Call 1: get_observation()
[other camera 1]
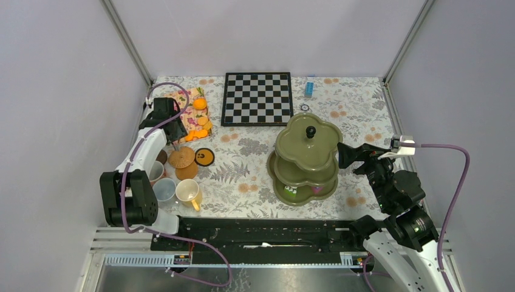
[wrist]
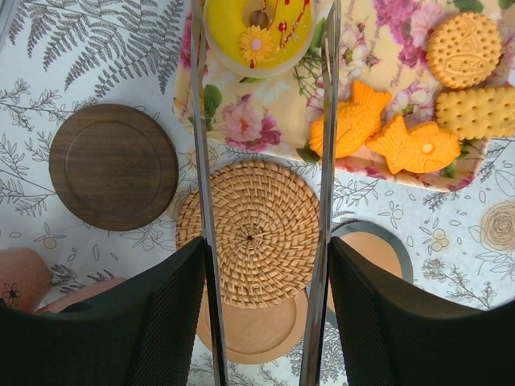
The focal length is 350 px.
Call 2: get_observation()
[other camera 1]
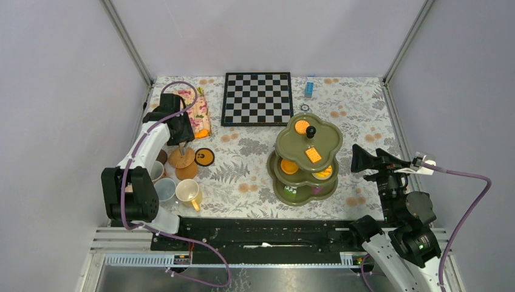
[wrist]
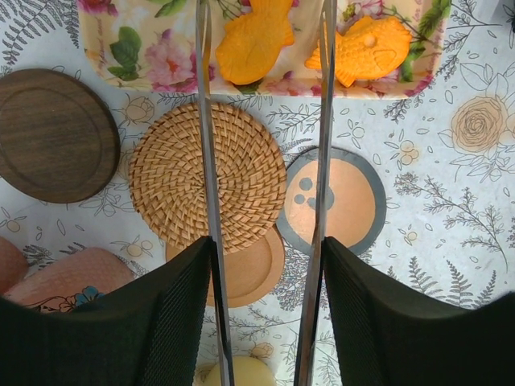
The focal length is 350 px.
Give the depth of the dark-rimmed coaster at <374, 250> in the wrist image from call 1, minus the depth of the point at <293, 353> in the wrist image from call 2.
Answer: -1.8in.
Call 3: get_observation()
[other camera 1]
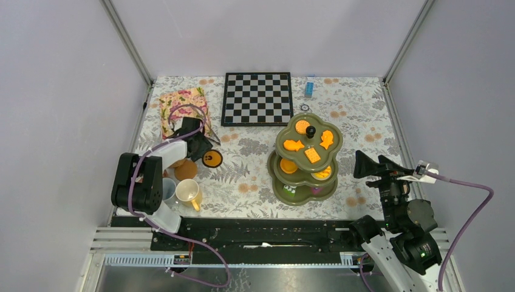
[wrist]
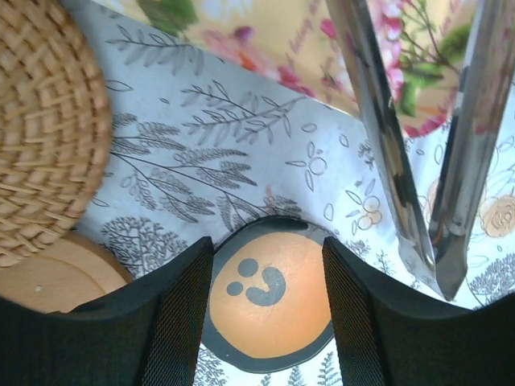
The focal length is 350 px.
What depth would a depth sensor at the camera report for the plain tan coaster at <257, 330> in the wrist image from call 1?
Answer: 10.4in.
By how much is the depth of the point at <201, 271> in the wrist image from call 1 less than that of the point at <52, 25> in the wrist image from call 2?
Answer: 3.4in.
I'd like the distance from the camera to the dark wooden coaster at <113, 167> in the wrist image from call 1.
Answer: 9.6in.
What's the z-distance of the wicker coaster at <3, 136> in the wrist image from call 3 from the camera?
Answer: 4.4in.
